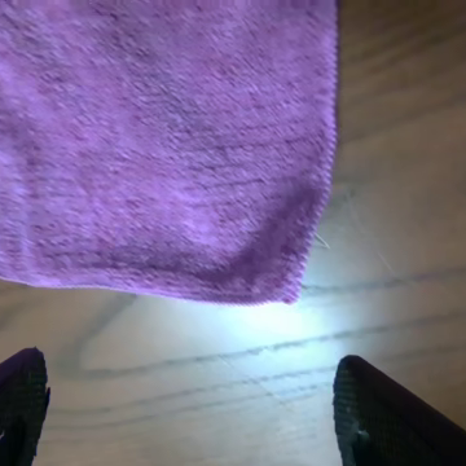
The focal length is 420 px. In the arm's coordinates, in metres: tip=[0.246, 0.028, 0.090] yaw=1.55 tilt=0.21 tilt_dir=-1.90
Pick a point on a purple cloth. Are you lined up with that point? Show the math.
Purple cloth: at (53, 143)
Going straight down, the gripper lands at: (235, 233)
Gap right in the picture ≈ -0.085 m
Gap up in the picture ≈ 0.036 m
Picture right, in the arm's axes = (cos(yaw), sin(yaw)) = (cos(1.55), sin(1.55)) = (0.021, 1.000)
Picture up, in the arm's axes = (-sin(yaw), cos(yaw)) = (-1.000, 0.021)
Move = gap right × picture right + gap up × picture up = -0.085 × (0.021, 1.000) + 0.036 × (-1.000, 0.021) = (-0.038, -0.084) m
New position = tip + move = (0.246, 0.028) + (-0.038, -0.084) = (0.208, -0.056) m
Distance to move = √((-0.038)² + (-0.084)²) = 0.092 m
Lined up (within 0.02 m)? 0.092 ≥ 0.02, so no
